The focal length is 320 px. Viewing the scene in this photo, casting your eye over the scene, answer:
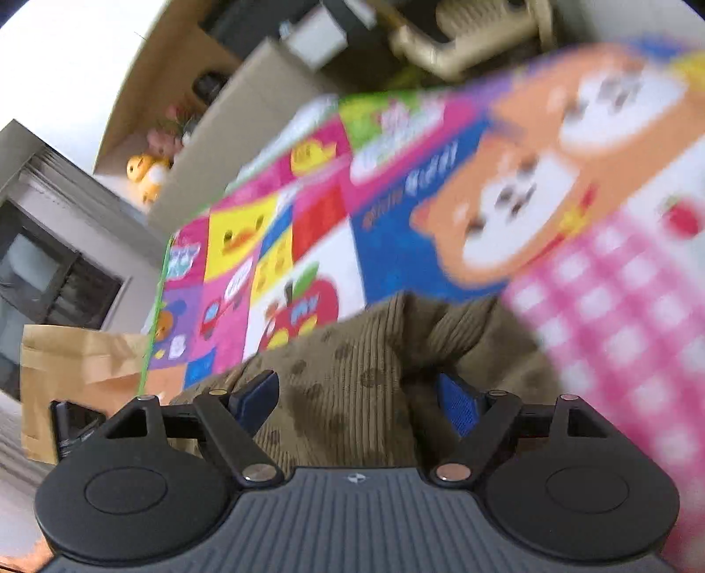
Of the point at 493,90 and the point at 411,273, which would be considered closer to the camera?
the point at 411,273

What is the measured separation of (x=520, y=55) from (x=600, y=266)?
2.788 feet

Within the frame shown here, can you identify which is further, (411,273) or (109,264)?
(109,264)

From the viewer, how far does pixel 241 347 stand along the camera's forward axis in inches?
16.21

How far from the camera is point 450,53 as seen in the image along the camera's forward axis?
0.668 m

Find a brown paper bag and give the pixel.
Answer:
(66, 375)

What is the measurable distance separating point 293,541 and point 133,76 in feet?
6.507

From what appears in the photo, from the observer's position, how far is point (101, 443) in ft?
0.173

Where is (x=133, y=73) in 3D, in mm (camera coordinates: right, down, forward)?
(-1144, -1169, 1087)

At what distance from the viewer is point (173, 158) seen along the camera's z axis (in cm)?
185.3

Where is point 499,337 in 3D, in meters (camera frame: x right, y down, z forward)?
(0.068, 0.017, 0.145)

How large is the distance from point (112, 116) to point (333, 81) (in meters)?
1.306

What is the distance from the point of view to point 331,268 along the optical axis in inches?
13.50

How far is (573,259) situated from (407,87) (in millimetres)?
1357

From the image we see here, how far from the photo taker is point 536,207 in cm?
19.3

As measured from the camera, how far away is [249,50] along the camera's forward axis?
1.255 m

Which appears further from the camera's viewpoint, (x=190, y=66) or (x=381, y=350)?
(x=190, y=66)

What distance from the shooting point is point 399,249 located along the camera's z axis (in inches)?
10.81
